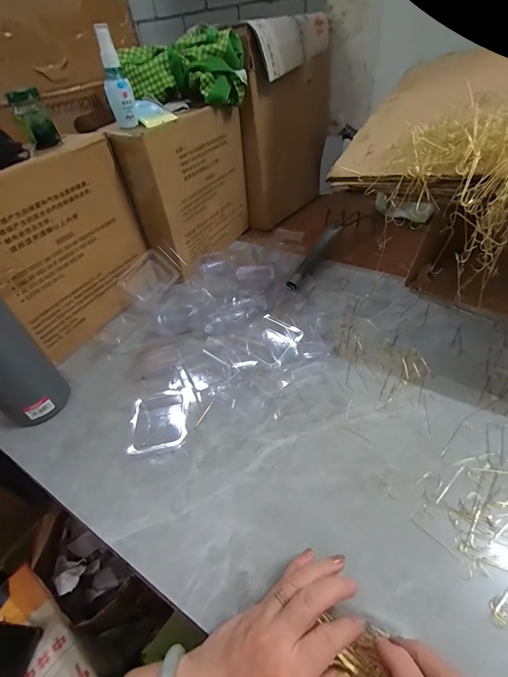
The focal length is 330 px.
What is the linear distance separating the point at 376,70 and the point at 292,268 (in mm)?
593

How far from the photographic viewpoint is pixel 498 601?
0.28 m

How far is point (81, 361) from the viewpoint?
553mm

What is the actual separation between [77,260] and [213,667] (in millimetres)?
535

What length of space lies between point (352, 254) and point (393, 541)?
575 mm

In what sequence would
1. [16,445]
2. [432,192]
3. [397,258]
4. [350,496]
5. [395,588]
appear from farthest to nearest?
1. [397,258]
2. [16,445]
3. [432,192]
4. [350,496]
5. [395,588]

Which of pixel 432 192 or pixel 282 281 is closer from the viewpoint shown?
pixel 432 192

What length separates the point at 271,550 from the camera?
32.8cm

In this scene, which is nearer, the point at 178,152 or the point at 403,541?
the point at 403,541

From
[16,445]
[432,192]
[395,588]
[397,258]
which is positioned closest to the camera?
[395,588]

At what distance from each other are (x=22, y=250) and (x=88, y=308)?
0.14 metres

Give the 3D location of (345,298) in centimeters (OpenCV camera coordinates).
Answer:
(16.7, -7.3, 60.0)

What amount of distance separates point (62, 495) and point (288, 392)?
304 mm

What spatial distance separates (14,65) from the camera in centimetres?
58.7

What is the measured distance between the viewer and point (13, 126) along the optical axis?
2.061ft

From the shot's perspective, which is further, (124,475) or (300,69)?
(300,69)

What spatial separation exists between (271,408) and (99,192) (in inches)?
17.21

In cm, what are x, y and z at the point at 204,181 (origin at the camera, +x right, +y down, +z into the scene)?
(-9.8, -30.8, 64.5)

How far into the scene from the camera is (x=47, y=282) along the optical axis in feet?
1.65

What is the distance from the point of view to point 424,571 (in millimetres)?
300

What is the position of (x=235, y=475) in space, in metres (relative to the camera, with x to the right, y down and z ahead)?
(-0.021, 0.160, 0.384)

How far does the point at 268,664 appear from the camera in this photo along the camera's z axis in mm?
229

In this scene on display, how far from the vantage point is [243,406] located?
0.45m
